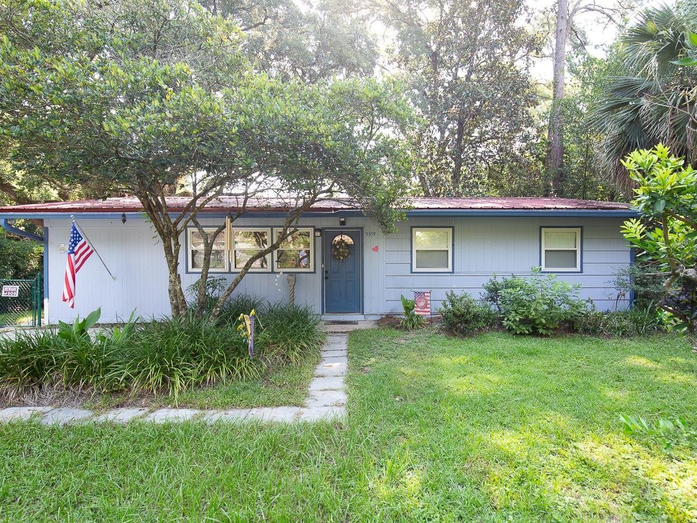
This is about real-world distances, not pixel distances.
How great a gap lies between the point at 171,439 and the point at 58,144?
11.4 feet

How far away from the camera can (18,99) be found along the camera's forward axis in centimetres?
374

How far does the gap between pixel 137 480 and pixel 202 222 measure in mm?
6351

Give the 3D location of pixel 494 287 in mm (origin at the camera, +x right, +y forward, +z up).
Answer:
(2943, 6931, -514)

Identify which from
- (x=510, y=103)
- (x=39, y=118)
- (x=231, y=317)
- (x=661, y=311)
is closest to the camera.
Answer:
(x=661, y=311)

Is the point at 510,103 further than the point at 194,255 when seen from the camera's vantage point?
Yes

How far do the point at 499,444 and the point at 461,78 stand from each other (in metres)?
14.0

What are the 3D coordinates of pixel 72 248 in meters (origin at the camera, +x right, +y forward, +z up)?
(-4.86, 6.22, 0.23)

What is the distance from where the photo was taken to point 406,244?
7973mm

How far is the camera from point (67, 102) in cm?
366

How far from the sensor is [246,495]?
7.14 ft

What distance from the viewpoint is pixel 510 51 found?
42.6 ft

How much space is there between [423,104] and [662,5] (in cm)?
799

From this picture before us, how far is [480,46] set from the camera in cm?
1305

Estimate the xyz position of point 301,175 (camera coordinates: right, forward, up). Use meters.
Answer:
(-0.64, 4.74, 1.17)

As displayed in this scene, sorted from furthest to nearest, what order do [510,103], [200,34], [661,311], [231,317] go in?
[510,103], [231,317], [200,34], [661,311]

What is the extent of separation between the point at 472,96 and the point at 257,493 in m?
14.2

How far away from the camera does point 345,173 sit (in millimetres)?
4857

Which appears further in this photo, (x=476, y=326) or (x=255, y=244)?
(x=255, y=244)

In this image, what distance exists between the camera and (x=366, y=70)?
1422cm

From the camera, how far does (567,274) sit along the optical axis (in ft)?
26.0

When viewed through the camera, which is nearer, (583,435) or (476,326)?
(583,435)

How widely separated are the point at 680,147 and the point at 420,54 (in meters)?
10.5
